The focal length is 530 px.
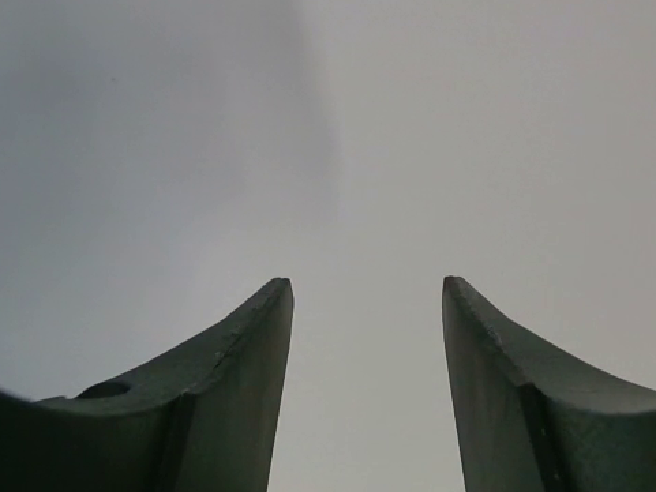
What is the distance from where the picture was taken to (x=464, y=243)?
0.268 meters

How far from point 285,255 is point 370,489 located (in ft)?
0.520

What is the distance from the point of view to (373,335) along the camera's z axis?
0.900 feet

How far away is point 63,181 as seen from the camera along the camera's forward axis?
0.693ft

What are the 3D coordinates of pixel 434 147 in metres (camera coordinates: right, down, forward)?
(0.049, -0.046, 0.244)

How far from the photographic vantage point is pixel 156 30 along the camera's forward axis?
0.654ft

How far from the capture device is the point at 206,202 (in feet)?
0.749

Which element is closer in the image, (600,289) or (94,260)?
(94,260)

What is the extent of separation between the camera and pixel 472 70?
0.235 metres

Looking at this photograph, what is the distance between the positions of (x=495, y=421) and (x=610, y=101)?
9.14 inches

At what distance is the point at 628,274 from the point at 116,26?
11.59 inches

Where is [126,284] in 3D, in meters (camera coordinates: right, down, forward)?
(-0.084, 0.015, 0.232)

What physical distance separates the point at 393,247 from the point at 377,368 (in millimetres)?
68

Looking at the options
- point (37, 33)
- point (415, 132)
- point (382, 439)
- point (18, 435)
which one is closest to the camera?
point (18, 435)

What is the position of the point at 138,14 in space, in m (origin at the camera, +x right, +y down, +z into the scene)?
(-0.068, -0.084, 0.196)

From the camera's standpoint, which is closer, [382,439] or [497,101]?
[497,101]

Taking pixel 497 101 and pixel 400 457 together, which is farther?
pixel 400 457

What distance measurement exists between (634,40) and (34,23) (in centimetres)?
26.3

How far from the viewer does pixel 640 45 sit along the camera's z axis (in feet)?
0.834

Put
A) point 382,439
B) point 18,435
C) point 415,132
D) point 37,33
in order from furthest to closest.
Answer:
point 382,439, point 415,132, point 37,33, point 18,435

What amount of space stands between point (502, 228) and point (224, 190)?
0.460ft

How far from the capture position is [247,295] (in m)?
0.248

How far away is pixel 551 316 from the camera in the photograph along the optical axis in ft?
0.994
